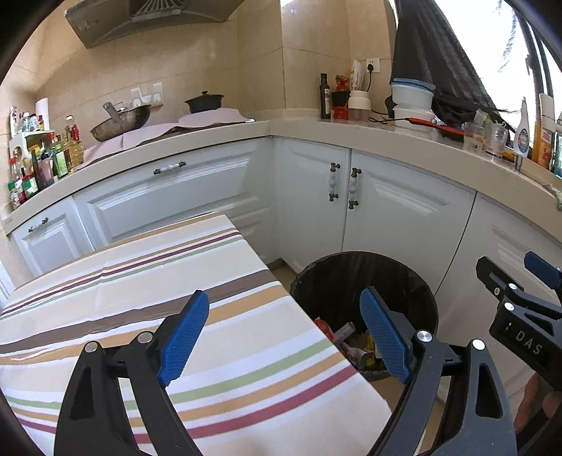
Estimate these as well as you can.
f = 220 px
**How much depth separates the striped tablecloth near (147,280) from the dark lidded pot near (204,101)?
a: 514 mm
b: 315 mm**
a

**Compute the depth of the trash bin near (417,291) in camera coordinates.
a: 359 mm
b: 207 mm
c: 119 mm
d: 624 mm**
a

**What's the camera's distance to the spot at (332,374)?
a: 175 mm
b: 282 mm**
a

**What's the distance to the wok near (121,121) from the camera position?
a: 583 mm
b: 3767 mm
c: 2023 mm
d: 1086 mm**
a

**What distance separates the spot at (238,149) from the camera?
a: 1653 mm
b: 7774 mm
c: 762 mm
d: 3585 mm**
c

**Tell me the distance between the camera and the spot at (123,214).
a: 613 mm
b: 154 mm
c: 308 mm**
a

